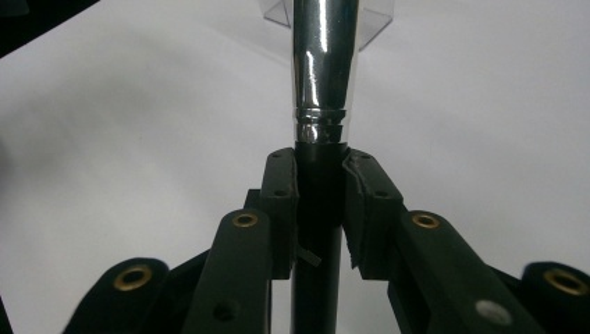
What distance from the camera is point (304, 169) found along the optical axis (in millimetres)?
83

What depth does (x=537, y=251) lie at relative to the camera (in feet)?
0.523

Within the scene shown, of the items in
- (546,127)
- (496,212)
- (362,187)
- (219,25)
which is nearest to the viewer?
(362,187)

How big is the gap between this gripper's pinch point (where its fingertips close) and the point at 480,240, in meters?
0.115

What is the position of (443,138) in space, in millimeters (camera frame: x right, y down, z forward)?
(102, -20, 205)

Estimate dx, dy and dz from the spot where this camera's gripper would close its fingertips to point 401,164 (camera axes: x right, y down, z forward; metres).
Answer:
(0.063, -0.010, 0.089)

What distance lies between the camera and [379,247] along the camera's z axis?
7.0cm

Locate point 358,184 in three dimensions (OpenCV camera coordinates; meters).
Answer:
(0.015, 0.004, 0.072)

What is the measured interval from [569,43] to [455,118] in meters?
0.112

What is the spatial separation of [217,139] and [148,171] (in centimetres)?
6.1

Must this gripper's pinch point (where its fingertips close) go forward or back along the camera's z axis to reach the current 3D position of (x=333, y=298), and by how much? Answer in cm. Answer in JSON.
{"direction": "back", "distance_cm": 1.9}

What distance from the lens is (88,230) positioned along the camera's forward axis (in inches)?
8.71

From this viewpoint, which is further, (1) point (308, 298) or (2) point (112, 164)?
(2) point (112, 164)

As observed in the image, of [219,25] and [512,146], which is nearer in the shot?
[512,146]

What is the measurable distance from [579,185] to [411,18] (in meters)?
0.189

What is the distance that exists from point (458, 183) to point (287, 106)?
0.452 feet

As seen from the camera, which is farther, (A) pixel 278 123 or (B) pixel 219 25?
(B) pixel 219 25

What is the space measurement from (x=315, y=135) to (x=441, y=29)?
246mm

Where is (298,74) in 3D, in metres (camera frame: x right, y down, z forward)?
(0.001, -0.024, 0.079)

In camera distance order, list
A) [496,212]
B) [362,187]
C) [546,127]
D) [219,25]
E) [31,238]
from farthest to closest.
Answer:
1. [219,25]
2. [31,238]
3. [546,127]
4. [496,212]
5. [362,187]

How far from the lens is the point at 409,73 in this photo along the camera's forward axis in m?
0.242

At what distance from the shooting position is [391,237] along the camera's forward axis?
6.8 cm

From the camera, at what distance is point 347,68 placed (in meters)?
0.077

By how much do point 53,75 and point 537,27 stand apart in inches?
18.65

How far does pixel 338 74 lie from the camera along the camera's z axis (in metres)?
0.077

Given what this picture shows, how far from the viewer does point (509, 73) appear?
22.4cm

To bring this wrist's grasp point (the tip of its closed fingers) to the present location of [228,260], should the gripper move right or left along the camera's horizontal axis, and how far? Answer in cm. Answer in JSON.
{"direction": "left", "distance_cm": 2.0}
